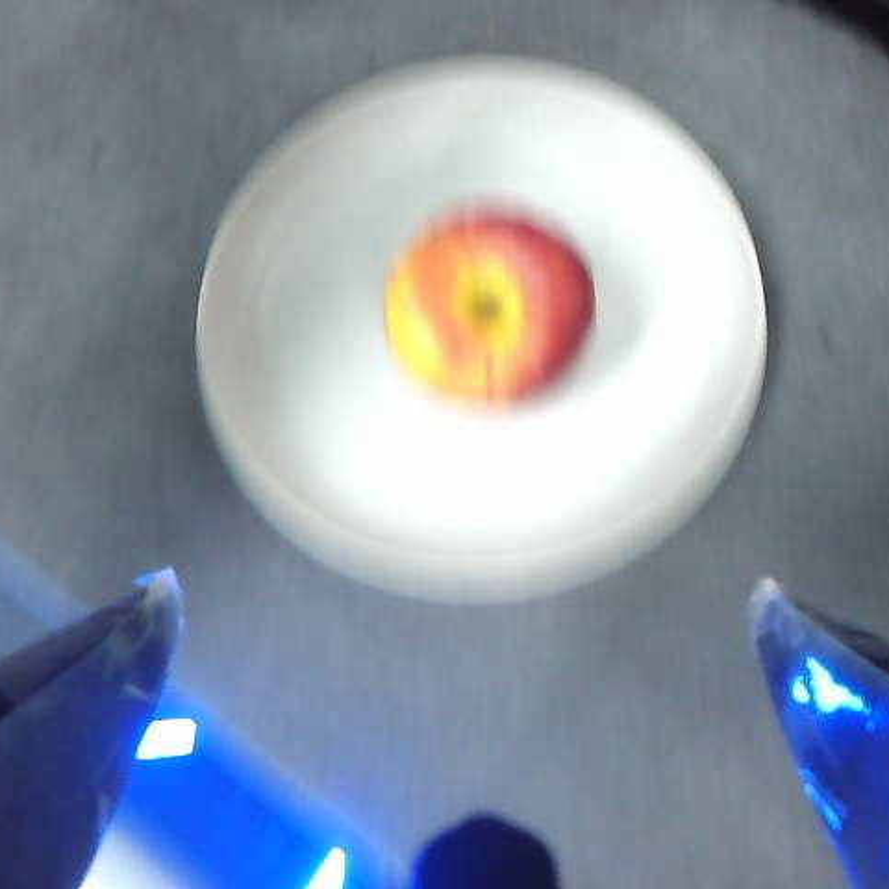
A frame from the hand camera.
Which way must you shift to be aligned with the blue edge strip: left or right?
left
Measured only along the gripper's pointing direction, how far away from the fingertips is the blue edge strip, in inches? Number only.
4.4
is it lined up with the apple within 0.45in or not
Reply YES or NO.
NO.
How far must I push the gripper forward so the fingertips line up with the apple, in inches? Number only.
5.5
